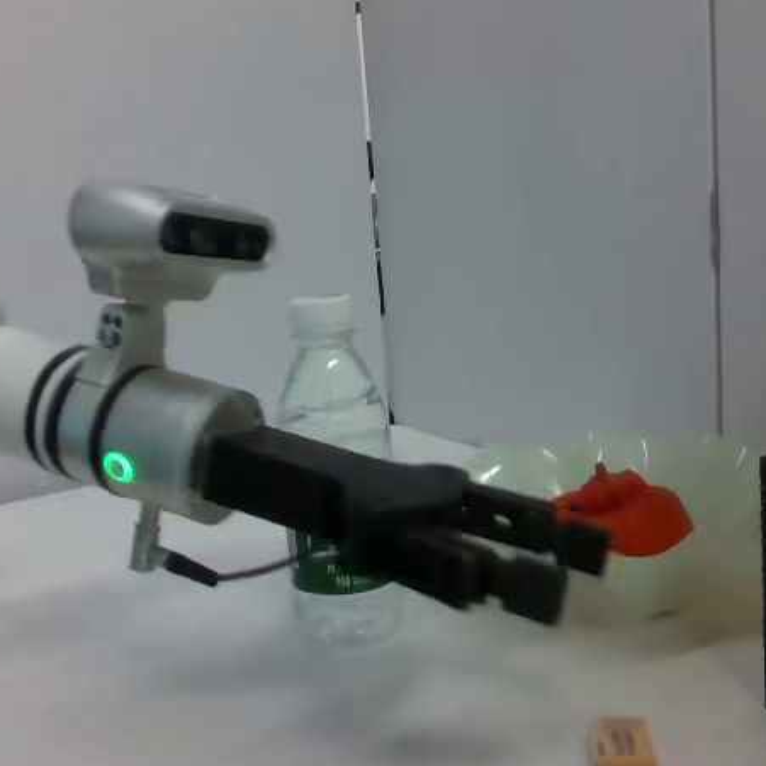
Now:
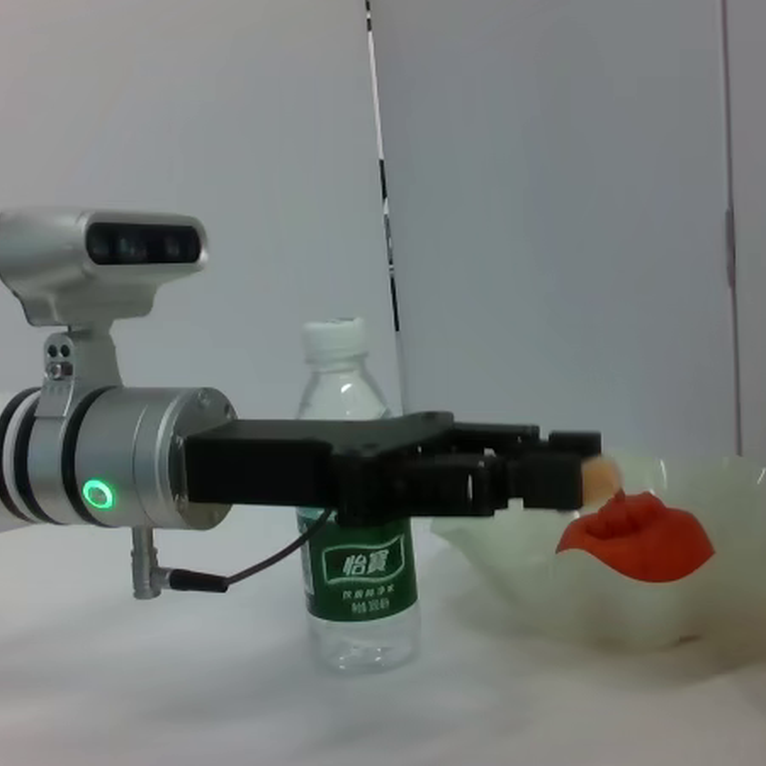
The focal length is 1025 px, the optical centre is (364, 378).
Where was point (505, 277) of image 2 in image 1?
[490, 257]
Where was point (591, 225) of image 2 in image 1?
[577, 205]
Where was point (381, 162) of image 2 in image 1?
[368, 143]
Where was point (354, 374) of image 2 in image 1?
[340, 350]
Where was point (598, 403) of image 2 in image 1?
[581, 383]
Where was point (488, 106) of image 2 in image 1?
[475, 85]
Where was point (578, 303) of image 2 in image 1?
[562, 283]
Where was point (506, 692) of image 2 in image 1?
[488, 664]
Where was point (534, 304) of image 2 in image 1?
[519, 284]
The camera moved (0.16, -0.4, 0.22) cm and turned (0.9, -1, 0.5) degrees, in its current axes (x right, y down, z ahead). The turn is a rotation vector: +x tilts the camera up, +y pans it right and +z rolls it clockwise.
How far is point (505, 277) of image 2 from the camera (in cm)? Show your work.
Same point in image 1: (490, 257)
Lens distortion: small
With the camera's turn undone = (490, 257) rotated by (-0.9, 1, -0.5) degrees = (507, 272)
Disparity in y = 272 - 277 = -5 px, too small to triangulate
Depth by eye ≈ 84.3 cm
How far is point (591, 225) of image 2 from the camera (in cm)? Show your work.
Same point in image 1: (577, 205)
Lens distortion: small
With the camera's turn undone = (577, 205) rotated by (-0.9, 1, -0.5) degrees = (594, 219)
Disparity in y = 219 - 225 = -6 px, too small to triangulate
Depth by eye ≈ 74.5 cm
